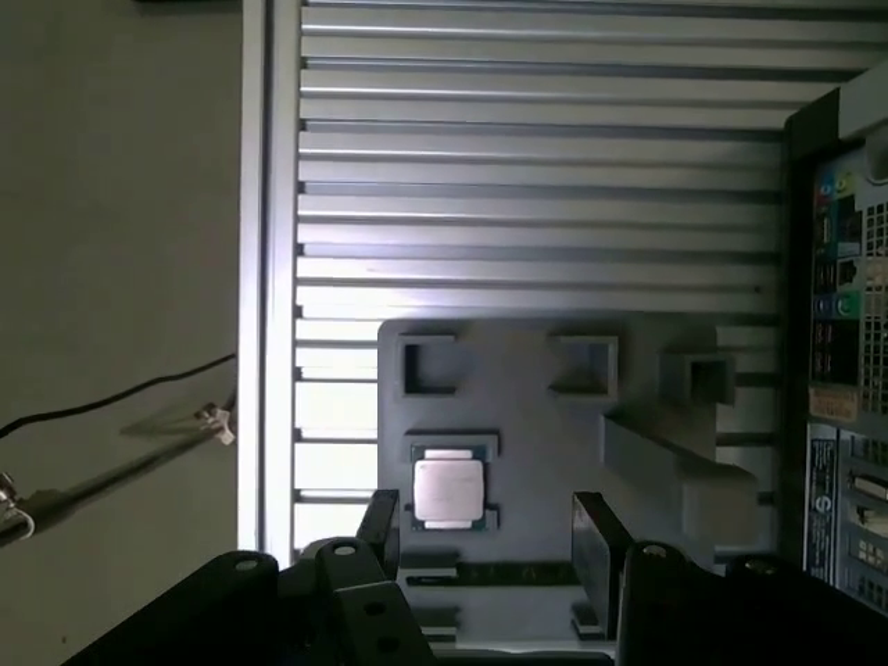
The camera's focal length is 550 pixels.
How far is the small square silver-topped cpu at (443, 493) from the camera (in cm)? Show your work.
Physical size: about 4.2 cm
Edges: (414, 493), (483, 493)
Size in the image = 483 - 414 = 69 px
Distance = focal length * physical size / size in the image = 550 * 4.2 / 69 = 33.5 cm
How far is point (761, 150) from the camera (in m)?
0.354
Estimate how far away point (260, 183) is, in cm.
34.9
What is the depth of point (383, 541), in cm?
12.5
